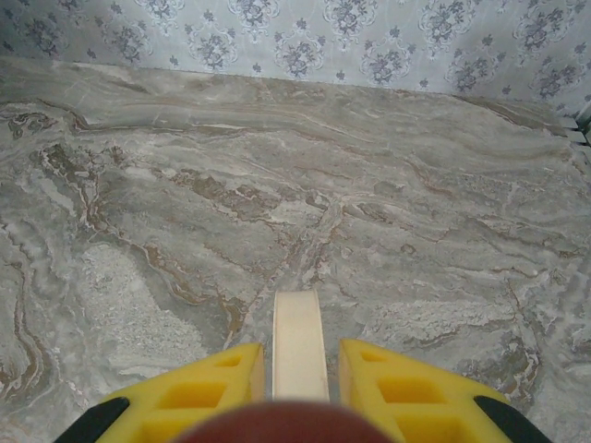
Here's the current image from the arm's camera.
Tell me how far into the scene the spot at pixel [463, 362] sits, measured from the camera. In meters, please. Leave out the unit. 0.295
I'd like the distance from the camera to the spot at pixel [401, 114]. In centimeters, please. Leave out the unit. 47.6
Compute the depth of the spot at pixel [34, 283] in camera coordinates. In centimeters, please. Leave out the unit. 31.6
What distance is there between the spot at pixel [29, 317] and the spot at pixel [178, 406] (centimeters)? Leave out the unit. 31.1
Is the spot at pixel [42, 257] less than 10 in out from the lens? No.
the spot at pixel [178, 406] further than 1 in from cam Yes.
